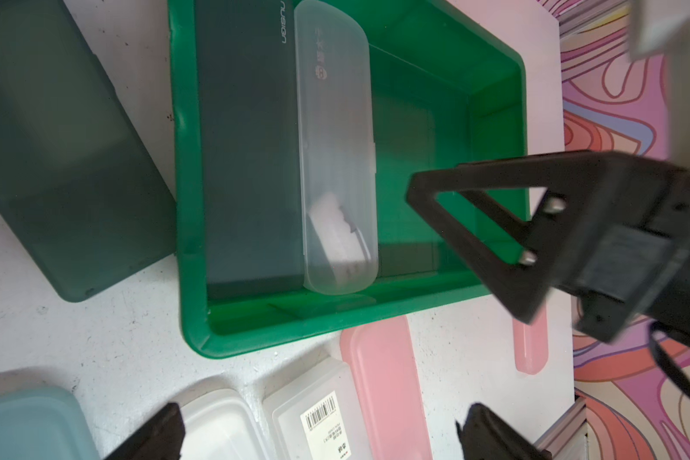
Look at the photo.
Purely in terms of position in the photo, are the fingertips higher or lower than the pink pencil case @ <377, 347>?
The fingertips are lower in the photo.
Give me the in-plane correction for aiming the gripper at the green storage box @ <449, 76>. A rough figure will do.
Depth aside, aligning with the green storage box @ <449, 76> needs a move of 6 inches to the right and 4 inches up.
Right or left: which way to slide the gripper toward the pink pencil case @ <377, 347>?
To bring the tool in line with the pink pencil case @ <377, 347>, nudge it right.
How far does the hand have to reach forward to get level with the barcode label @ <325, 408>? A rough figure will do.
The along-axis distance from the fingertips to the barcode label @ <325, 408> works out to 3 inches.
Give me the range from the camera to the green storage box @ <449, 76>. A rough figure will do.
The green storage box @ <449, 76> lies at roughly 13 inches from the camera.
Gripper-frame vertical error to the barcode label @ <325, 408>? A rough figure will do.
The gripper's vertical error to the barcode label @ <325, 408>, expressed in its own frame, is 4 inches down.
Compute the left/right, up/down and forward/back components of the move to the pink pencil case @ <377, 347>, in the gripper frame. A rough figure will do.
In the gripper's own frame, the offset from the fingertips to the pink pencil case @ <377, 347> is 2 inches to the right, 4 inches down and 6 inches forward.
